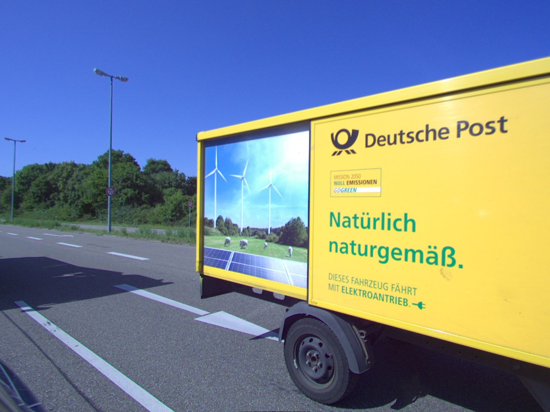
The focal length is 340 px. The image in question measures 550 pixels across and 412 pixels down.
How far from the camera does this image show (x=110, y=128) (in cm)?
2270

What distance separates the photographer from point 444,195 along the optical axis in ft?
6.59

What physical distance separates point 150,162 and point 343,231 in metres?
72.3

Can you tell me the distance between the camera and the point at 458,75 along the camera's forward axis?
6.24 ft

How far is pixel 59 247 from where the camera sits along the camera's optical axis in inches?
591

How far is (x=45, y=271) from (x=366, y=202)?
9231mm

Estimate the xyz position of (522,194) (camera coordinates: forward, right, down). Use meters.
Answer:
(1.74, 1.27, -0.06)

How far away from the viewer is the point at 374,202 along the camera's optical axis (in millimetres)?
2268

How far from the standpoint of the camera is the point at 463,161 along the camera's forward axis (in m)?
1.92

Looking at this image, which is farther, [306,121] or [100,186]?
[100,186]

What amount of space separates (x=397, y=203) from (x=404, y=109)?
1.89ft

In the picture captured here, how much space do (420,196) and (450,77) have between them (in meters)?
0.67

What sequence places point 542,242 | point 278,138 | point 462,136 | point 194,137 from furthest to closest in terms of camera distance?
point 194,137 → point 278,138 → point 462,136 → point 542,242

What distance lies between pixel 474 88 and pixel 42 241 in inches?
848

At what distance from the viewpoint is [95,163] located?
58.8 meters

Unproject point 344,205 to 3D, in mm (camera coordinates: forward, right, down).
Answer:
(2442, 500, -1)

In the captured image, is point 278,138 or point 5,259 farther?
point 5,259

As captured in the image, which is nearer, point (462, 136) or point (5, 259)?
point (462, 136)

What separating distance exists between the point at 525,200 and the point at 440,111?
66 centimetres

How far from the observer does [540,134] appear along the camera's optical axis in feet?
5.54

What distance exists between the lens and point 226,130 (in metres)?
3.28

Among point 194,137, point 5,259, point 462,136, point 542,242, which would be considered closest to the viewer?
point 542,242

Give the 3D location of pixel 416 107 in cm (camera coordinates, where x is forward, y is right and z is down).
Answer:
(209, 86, -59)
